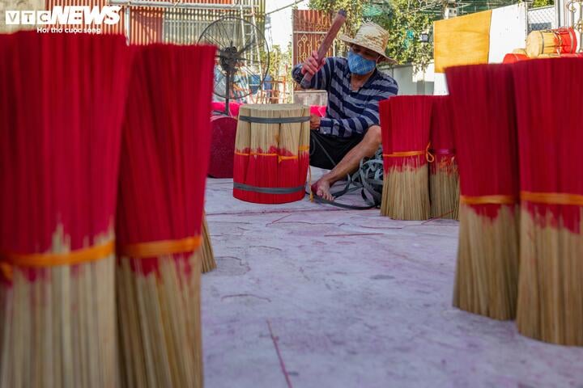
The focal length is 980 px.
the striped shirt depth value - 14.9ft
depth to the wooden mallet - 14.0ft
range the wooden mallet seen at (326, 44) to the straw hat seen at (371, 39) - 0.7ft
